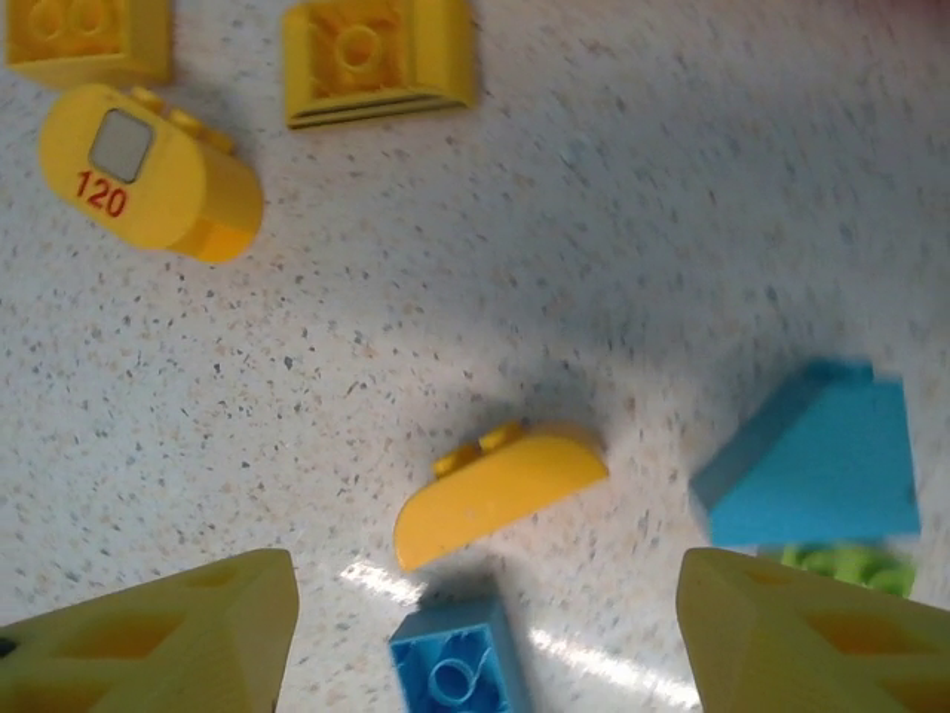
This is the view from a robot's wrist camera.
[INFO] the yellow half-round brick @ [498, 495] ahead of fingertips along the gripper's pointing direction (meters): 0.055
[INFO] the blue slope brick @ [809, 461] left-right offset from the gripper axis (meters): right: 0.079
[INFO] the yellow half-round brick @ [498, 495] offset from gripper (L/R) (meters): right: 0.004
[INFO] axial distance tip to the blue slope brick @ [809, 461] (meters): 0.047
